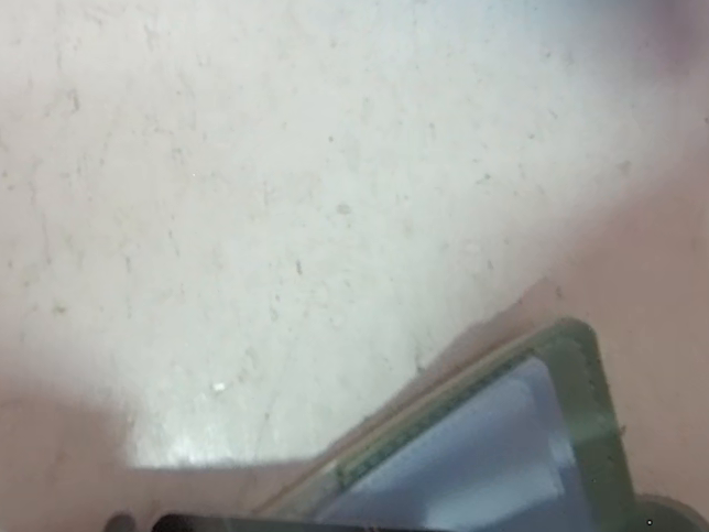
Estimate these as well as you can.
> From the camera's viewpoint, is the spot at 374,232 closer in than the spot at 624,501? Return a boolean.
true
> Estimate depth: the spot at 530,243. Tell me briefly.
Depth: 15.5 centimetres.
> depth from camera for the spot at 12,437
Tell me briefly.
Roughly 9.2 centimetres from the viewpoint.
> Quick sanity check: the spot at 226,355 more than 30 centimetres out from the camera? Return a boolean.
false
